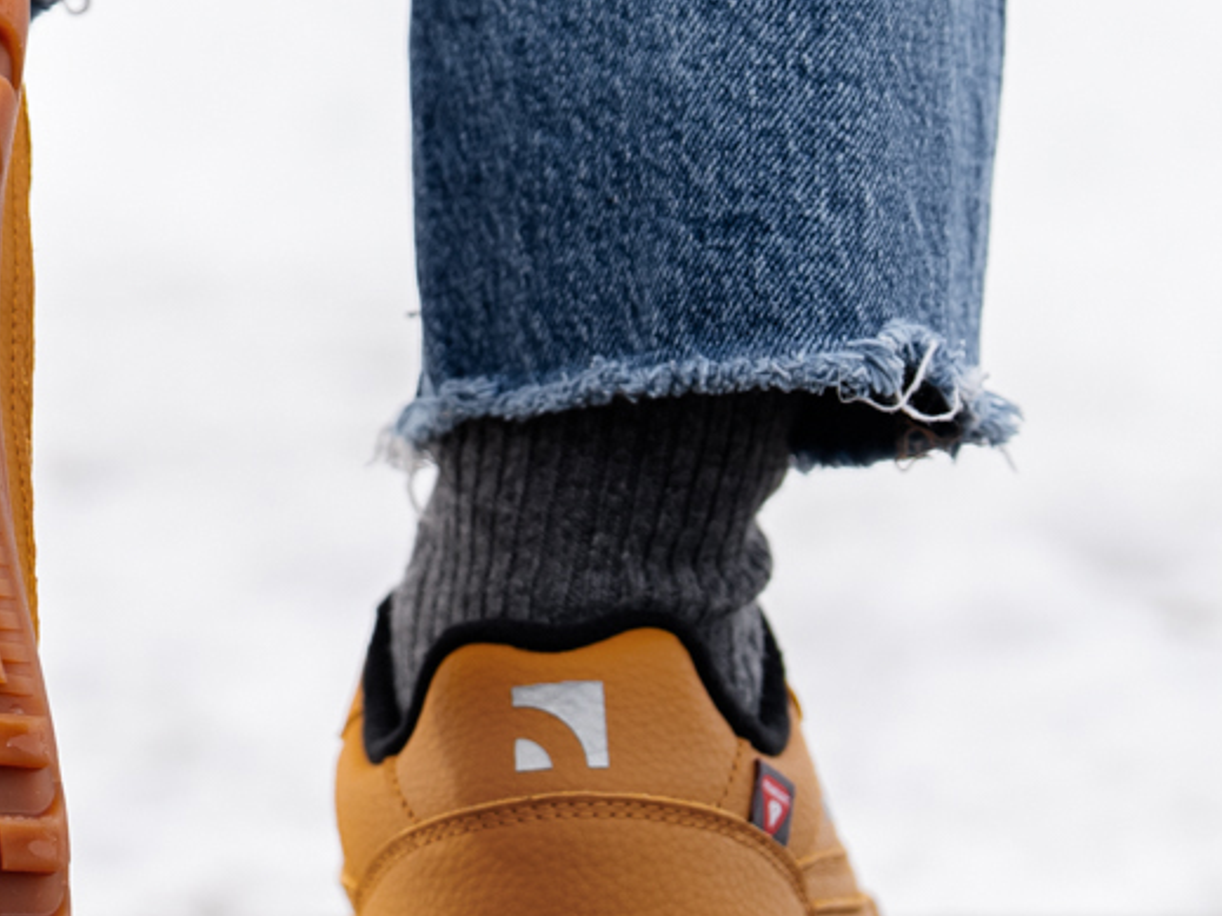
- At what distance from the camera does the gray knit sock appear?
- 1.016 metres
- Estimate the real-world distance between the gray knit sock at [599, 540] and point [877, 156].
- 0.101 metres
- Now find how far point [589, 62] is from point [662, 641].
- 0.128 metres
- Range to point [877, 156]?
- 0.968 metres
